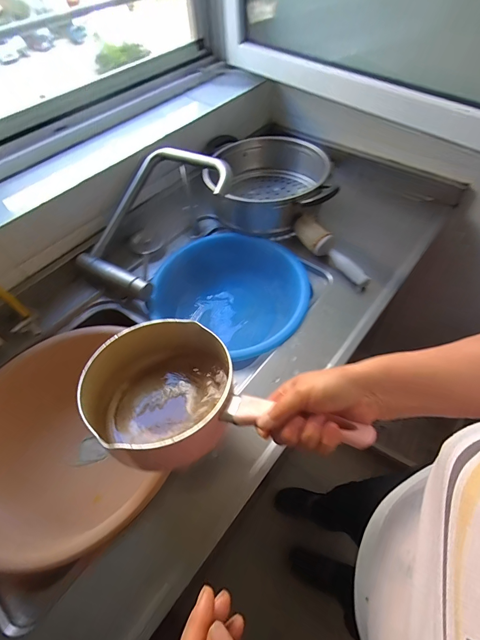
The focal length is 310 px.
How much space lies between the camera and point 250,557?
1002 mm

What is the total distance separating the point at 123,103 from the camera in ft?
2.604

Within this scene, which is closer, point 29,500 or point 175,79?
point 29,500

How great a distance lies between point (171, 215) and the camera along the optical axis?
2.433 ft

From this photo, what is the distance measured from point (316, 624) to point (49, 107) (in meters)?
1.480

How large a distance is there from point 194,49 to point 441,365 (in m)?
0.972

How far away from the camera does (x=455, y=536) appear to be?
0.200 m

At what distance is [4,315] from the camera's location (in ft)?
2.181

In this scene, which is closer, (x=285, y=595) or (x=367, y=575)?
(x=367, y=575)

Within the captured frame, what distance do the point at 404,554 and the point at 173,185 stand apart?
72.6 centimetres

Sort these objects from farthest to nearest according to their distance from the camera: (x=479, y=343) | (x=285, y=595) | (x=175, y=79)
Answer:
(x=285, y=595) → (x=175, y=79) → (x=479, y=343)

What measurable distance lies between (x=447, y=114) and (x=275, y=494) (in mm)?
1132

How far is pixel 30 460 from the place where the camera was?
1.782 ft

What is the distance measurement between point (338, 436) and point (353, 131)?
825mm

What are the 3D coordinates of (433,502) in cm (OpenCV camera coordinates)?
(14.0, 13.2, 22.7)

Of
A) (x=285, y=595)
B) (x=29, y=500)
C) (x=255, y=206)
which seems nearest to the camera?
(x=29, y=500)

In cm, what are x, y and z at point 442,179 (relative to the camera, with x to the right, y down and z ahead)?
(49.7, -34.4, 76.8)

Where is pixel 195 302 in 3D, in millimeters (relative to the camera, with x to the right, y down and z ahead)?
(-108, -42, 759)

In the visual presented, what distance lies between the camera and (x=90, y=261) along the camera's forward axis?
2.142 ft

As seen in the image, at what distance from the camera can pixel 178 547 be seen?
1.573ft

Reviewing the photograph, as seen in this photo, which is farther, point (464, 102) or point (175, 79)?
point (175, 79)

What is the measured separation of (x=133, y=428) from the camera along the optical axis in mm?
420

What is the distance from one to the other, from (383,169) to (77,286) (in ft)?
2.739
